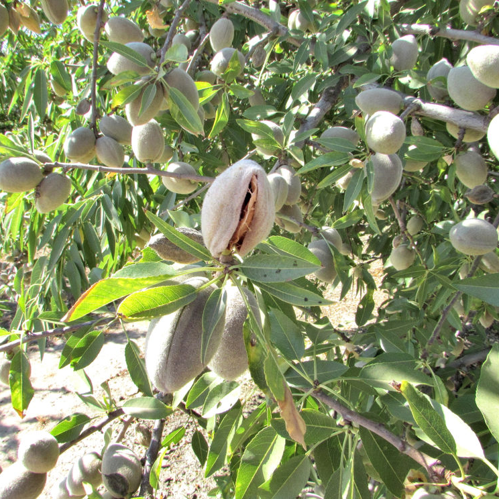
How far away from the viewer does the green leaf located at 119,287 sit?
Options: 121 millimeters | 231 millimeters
231 millimeters

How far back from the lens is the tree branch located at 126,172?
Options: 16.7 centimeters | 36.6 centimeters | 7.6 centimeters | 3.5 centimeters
36.6 centimeters

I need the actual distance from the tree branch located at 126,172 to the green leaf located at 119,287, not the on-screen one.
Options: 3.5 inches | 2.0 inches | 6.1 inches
6.1 inches

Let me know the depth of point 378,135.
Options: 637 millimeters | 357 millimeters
357 millimeters

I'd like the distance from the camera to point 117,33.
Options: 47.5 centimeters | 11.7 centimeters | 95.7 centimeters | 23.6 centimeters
47.5 centimeters

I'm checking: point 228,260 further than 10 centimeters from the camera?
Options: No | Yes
Yes

